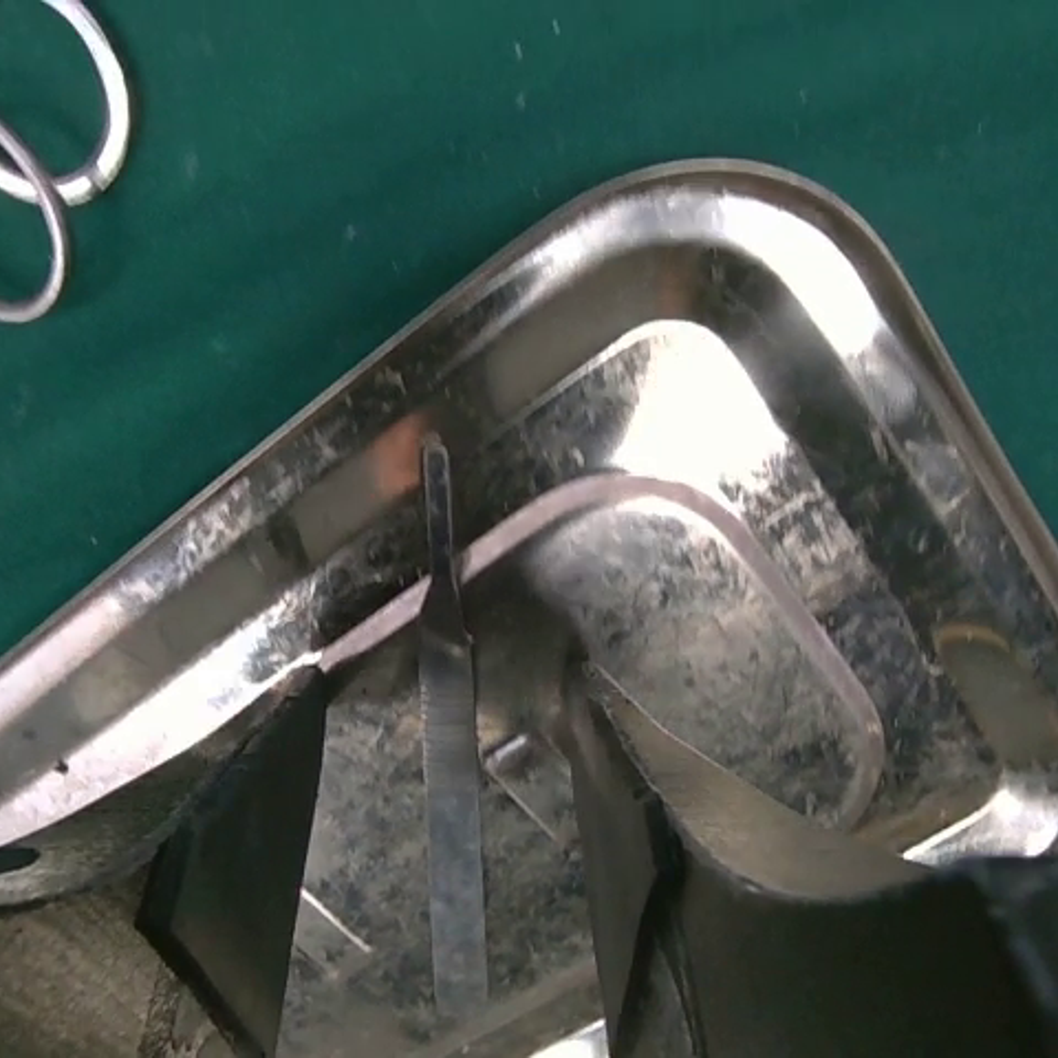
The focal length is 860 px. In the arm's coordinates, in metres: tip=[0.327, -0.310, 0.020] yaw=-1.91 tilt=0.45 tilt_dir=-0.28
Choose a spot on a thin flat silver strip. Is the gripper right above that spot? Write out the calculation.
Thin flat silver strip: at (446, 730)
Spot straight below the gripper: (447, 674)
Error right in the picture ~ -0.001 m
Error up in the picture ~ -0.012 m
Picture right, in the arm's axes = (cos(yaw), sin(yaw)) = (cos(-1.91), sin(-1.91)) = (-0.333, -0.943)
Picture up, in the arm's axes = (-sin(yaw), cos(yaw)) = (0.943, -0.333)
Move = error right * picture right + error up * picture up = -0.001 * (-0.333, -0.943) + (-0.012) * (0.943, -0.333) = (-0.011, 0.005) m
Goal = tip + move = (0.327, -0.310) + (-0.011, 0.005) = (0.316, -0.305) m
Distance to move = sqrt((-0.011)**2 + 0.005**2) = 0.012 m
Lined up (within 0.02 m)? 0.012 < 0.02, so yes
